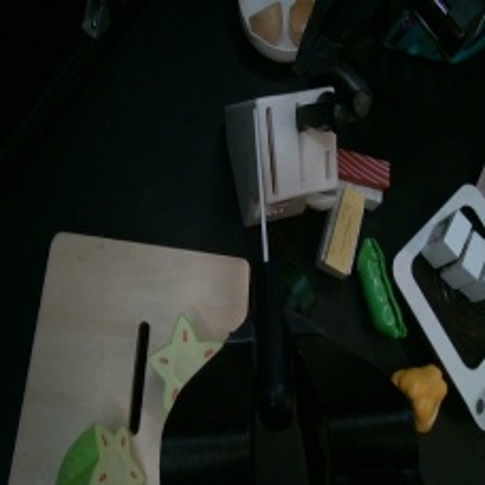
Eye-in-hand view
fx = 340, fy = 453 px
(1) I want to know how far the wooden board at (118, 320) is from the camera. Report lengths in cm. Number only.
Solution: 23
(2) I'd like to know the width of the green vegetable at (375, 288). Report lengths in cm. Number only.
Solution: 3
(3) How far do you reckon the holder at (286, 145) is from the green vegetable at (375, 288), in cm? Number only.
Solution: 16
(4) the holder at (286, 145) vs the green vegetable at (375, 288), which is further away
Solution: green vegetable
